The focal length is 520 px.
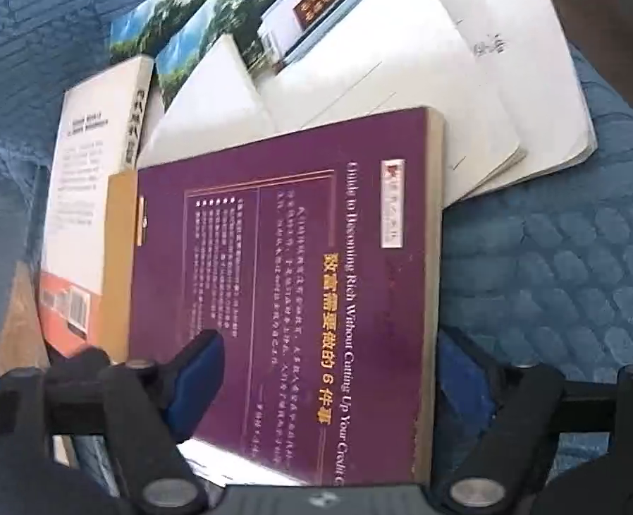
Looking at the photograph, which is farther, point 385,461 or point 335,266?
point 335,266

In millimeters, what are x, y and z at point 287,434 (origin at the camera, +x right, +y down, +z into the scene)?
(-10, 63, 181)

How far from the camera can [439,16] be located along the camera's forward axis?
177mm

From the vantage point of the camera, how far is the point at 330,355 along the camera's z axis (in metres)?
0.173

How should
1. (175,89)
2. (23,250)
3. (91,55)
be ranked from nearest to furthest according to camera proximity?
(175,89) → (91,55) → (23,250)

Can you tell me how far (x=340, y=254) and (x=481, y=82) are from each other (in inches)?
2.97

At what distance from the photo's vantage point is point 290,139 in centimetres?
19.7

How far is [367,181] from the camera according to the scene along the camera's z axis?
0.560 ft

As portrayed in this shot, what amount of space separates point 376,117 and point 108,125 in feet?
0.772

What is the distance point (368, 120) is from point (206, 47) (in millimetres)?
152

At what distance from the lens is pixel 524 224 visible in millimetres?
154

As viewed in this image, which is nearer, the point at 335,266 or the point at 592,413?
the point at 592,413

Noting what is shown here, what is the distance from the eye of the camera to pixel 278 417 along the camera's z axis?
185mm

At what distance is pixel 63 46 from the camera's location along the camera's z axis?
36.6 cm

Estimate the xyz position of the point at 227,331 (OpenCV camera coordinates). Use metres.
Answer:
(-0.036, 0.030, 0.211)

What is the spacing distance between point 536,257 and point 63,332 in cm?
34.0

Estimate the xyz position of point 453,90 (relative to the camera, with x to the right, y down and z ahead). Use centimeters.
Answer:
(4.7, -5.7, 17.0)

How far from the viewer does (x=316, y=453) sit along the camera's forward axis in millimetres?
172

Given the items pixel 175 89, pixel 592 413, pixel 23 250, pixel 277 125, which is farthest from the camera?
pixel 23 250

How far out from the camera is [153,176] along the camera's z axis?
264 mm

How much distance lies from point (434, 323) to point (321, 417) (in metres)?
0.052

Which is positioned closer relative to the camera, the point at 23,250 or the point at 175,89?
the point at 175,89
